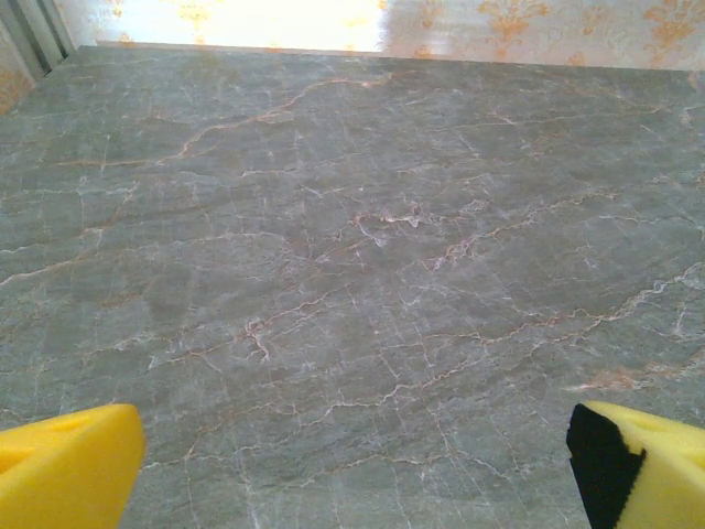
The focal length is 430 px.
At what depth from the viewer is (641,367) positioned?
0.19 meters

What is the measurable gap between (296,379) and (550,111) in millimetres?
284

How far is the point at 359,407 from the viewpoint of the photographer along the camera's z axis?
0.17m

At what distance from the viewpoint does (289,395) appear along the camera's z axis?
177 mm

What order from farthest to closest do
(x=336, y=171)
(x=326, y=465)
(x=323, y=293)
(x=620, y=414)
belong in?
(x=336, y=171) → (x=323, y=293) → (x=326, y=465) → (x=620, y=414)

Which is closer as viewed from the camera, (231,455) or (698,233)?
(231,455)

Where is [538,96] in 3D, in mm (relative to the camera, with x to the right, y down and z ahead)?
(154, -136, 347)

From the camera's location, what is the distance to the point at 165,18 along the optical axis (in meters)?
0.40

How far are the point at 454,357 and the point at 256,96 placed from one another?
0.847 feet

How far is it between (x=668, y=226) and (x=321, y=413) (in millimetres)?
224

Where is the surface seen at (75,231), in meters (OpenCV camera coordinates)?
(-0.150, -0.019, 0.238)

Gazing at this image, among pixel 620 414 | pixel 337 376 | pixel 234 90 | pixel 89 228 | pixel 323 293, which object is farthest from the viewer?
pixel 234 90

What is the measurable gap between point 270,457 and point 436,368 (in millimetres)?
76

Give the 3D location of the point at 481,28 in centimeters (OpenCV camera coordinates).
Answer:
(12.1, -21.4, 38.7)

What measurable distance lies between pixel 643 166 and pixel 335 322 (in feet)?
0.78

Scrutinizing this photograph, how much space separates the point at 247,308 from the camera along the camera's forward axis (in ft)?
0.67

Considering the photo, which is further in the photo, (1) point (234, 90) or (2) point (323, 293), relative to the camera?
(1) point (234, 90)

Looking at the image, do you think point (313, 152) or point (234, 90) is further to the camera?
point (234, 90)

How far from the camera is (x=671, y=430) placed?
0.07 meters

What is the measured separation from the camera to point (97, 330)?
0.20 meters

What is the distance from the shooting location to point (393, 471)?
0.16 meters

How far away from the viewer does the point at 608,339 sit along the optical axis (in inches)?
7.70

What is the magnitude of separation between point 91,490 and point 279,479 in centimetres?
8.8
